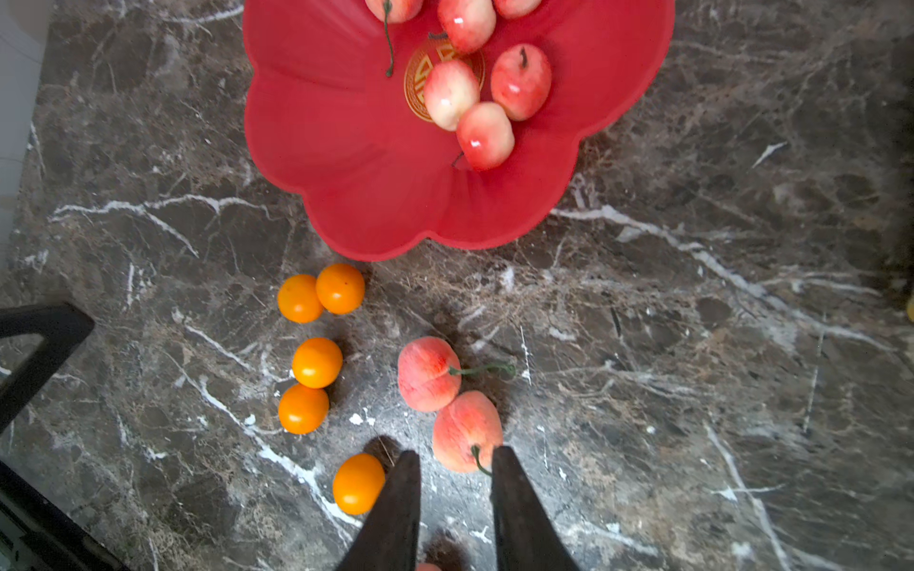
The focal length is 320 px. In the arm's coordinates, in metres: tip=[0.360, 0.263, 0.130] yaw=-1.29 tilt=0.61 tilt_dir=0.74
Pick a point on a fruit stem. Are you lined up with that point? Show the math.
Fruit stem: at (506, 367)
Spot straight below the gripper: (510, 382)
Error right in the image: about -0.003 m
Error up in the image: about 0.009 m
Image right, in the arm's axes = (cos(yaw), sin(yaw)) = (cos(-1.29), sin(-1.29)) = (0.277, -0.961)
Image up, in the arm's axes = (-sin(yaw), cos(yaw)) = (0.961, 0.277)
Move = error right * image right + error up * image up = -0.003 * (0.277, -0.961) + 0.009 * (0.961, 0.277) = (0.008, 0.005) m
New position = tip + move = (0.360, 0.263) + (0.008, 0.005) = (0.368, 0.268) m
Length of the move = sqrt(0.008^2 + 0.005^2) = 0.009 m
Lined up (within 0.02 m)? 0.009 < 0.02, so yes
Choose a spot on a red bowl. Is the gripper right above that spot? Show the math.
Red bowl: at (341, 141)
Spot straight below the gripper: (510, 382)
Error right in the image: about -0.120 m
Error up in the image: about 0.157 m
Image right, in the arm's axes = (cos(yaw), sin(yaw)) = (cos(-1.29), sin(-1.29)) = (0.277, -0.961)
Image up, in the arm's axes = (-sin(yaw), cos(yaw)) = (0.961, 0.277)
Move = error right * image right + error up * image up = -0.120 * (0.277, -0.961) + 0.157 * (0.961, 0.277) = (0.118, 0.159) m
New position = tip + move = (0.360, 0.263) + (0.118, 0.159) = (0.478, 0.422) m
Length of the move = sqrt(0.118^2 + 0.159^2) = 0.198 m
Lined up (within 0.02 m)? 0.198 >= 0.02, so no
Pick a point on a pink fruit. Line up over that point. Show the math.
Pink fruit: at (477, 22)
Spot straight below the gripper: (510, 382)
Error right in the image: about -0.013 m
Error up in the image: about 0.200 m
Image right, in the arm's axes = (cos(yaw), sin(yaw)) = (cos(-1.29), sin(-1.29)) = (0.277, -0.961)
Image up, in the arm's axes = (-sin(yaw), cos(yaw)) = (0.961, 0.277)
Move = error right * image right + error up * image up = -0.013 * (0.277, -0.961) + 0.200 * (0.961, 0.277) = (0.189, 0.068) m
New position = tip + move = (0.360, 0.263) + (0.189, 0.068) = (0.549, 0.331) m
Length of the move = sqrt(0.189^2 + 0.068^2) = 0.201 m
Lined up to begin with (within 0.02 m)? 0.201 >= 0.02, so no
